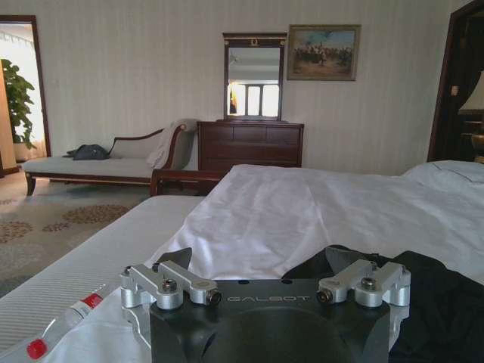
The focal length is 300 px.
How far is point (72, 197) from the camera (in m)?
3.268
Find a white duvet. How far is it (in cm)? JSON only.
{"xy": [268, 217], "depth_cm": 90.5}
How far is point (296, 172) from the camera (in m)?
1.616
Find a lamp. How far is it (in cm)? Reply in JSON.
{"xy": [473, 106], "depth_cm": 223.3}
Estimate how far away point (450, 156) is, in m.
3.304
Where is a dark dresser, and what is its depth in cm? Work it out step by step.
Location: (229, 144)
Endpoints: (199, 145), (302, 145)
Apparent span = 302 − 199 = 103 px
True span ≈ 111.7 cm
Distance = focal length × true span / apparent span = 300 × 111.7 / 103 = 325.3 cm
